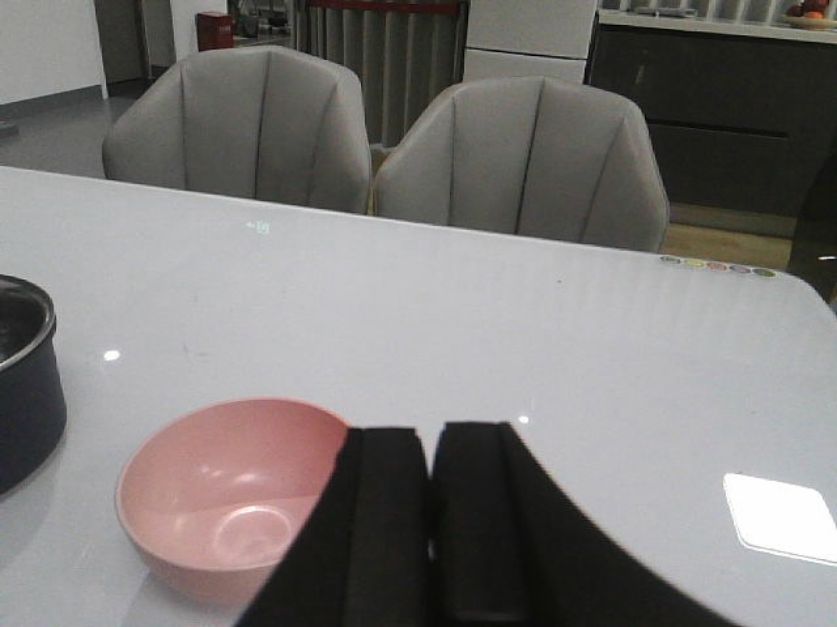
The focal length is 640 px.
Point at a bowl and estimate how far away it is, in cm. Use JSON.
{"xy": [219, 490], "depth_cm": 39.4}
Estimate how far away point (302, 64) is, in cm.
119.1
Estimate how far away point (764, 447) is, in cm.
50.3
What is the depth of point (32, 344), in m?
0.39
